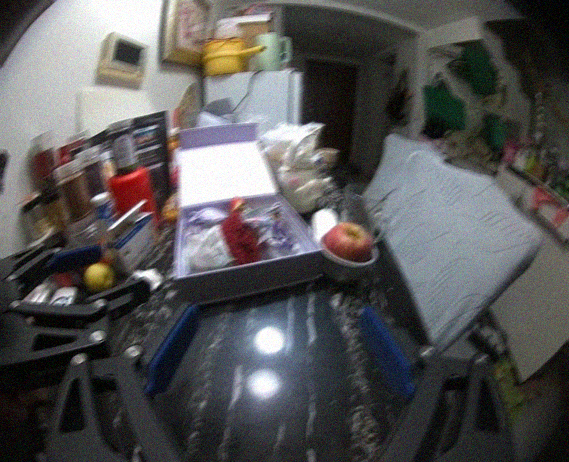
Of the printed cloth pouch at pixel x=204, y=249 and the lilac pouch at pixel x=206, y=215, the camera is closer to the printed cloth pouch.
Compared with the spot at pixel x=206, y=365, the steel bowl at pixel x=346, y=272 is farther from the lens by 9.1 cm.
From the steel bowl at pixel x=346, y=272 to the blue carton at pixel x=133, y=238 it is 37.7 cm.
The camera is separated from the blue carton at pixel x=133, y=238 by 34.4 cm.
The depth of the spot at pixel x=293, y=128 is 57.3 cm.
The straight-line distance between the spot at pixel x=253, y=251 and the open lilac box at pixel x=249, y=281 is 5.4 cm.
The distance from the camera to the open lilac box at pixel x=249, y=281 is 31.2 cm.
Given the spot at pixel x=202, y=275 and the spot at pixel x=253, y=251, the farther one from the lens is the spot at pixel x=253, y=251.
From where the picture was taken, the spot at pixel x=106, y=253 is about 32.5 cm away.
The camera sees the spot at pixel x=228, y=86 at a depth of 91.0 cm.
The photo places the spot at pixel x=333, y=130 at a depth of 345.2 cm.
